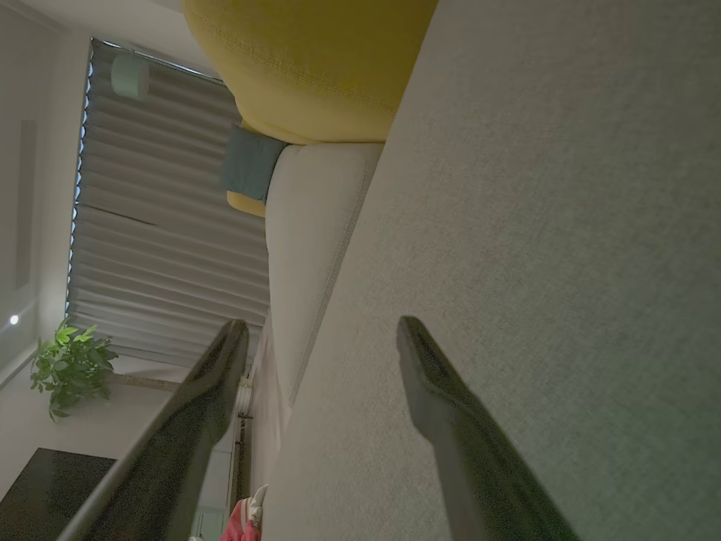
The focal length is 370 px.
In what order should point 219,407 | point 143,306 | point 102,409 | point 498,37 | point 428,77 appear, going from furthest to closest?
point 143,306
point 102,409
point 428,77
point 498,37
point 219,407

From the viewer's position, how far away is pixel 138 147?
334.7cm

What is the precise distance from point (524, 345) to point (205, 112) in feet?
12.703

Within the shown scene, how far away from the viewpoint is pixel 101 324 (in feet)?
12.087

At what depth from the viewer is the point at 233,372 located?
87 millimetres

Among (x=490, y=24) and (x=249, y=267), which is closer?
(x=490, y=24)

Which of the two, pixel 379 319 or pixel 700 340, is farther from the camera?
pixel 379 319

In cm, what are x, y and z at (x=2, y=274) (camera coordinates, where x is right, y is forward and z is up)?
(-316.3, 288.3, -1.8)

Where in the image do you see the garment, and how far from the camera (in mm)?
(242, 522), 562 mm

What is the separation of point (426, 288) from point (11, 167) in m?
3.939

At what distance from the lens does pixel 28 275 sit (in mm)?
3260

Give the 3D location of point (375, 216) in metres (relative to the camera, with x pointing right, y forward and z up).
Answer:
(0.013, 0.370, 0.053)

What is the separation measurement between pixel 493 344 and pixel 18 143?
402.2 cm

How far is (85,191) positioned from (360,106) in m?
3.867

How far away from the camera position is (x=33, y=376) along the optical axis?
275.0 centimetres

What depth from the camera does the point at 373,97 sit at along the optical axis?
0.552 m

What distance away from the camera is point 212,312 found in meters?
3.945

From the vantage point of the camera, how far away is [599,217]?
0.498 ft
